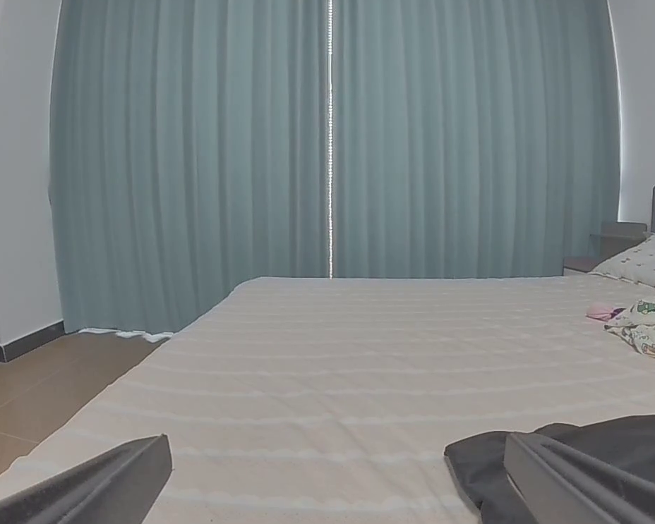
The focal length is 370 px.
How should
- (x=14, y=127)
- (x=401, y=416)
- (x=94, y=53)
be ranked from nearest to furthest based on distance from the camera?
(x=401, y=416)
(x=14, y=127)
(x=94, y=53)

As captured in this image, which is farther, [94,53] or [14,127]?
[94,53]

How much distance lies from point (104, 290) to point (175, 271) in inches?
19.26

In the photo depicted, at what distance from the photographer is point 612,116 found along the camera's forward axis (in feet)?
5.611

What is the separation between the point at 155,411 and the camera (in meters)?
0.475

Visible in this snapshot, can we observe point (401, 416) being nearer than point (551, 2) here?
Yes

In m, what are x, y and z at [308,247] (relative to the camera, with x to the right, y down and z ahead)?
(-0.100, -0.073, 1.879)

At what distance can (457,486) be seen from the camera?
13.09 inches

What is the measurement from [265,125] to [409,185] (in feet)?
2.605

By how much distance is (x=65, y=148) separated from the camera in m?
1.819

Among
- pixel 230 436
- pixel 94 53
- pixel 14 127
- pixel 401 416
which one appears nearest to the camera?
pixel 230 436

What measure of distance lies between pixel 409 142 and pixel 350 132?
30.6 cm

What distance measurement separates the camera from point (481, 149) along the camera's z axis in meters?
1.785

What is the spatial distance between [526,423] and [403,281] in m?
1.093

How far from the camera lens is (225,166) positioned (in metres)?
1.835

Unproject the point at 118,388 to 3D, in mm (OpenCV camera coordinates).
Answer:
(-340, 204, 529)

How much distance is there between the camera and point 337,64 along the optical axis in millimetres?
1737

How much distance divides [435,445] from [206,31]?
6.948 feet

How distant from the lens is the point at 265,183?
1.844m

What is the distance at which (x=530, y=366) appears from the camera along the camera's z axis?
24.15 inches

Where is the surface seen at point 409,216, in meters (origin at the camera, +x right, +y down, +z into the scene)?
(0.418, -0.232, 1.847)

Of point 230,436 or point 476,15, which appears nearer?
point 230,436

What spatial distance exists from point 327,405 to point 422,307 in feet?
2.029
